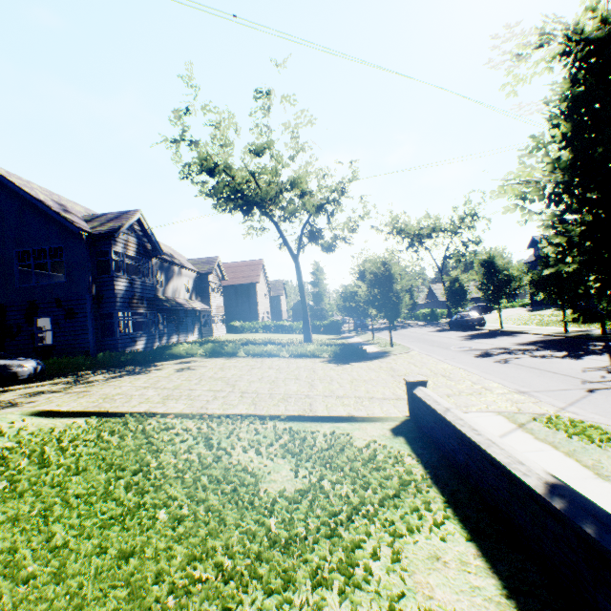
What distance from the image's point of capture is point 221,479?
481 cm

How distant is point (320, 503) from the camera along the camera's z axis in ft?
13.7

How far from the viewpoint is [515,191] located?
475 centimetres

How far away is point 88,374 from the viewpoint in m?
14.0

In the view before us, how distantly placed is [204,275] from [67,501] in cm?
2930

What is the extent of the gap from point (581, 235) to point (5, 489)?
892cm

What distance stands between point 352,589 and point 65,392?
34.9ft

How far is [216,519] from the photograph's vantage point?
3.91 metres

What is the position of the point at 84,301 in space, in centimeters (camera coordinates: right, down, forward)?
(-1191, -23, 1647)

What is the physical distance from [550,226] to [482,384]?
6235mm

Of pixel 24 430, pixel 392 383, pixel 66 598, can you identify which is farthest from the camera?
pixel 392 383

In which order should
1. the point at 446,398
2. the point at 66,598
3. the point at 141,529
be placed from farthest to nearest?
1. the point at 446,398
2. the point at 141,529
3. the point at 66,598

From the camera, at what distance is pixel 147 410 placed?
7.72 meters

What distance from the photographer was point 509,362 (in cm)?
1266

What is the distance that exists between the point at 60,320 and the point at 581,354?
25.2 meters

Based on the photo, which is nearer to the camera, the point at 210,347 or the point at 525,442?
the point at 525,442

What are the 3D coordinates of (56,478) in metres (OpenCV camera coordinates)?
(-3.94, 2.75, 4.84)

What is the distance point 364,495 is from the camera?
4.41 metres

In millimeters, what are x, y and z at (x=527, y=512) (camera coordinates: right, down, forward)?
(2324, 2164, 3199)

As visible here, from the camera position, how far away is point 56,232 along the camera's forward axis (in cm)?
1667

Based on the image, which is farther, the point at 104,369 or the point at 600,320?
the point at 600,320

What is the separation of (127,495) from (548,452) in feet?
21.3

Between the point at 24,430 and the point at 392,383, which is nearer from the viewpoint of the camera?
the point at 24,430
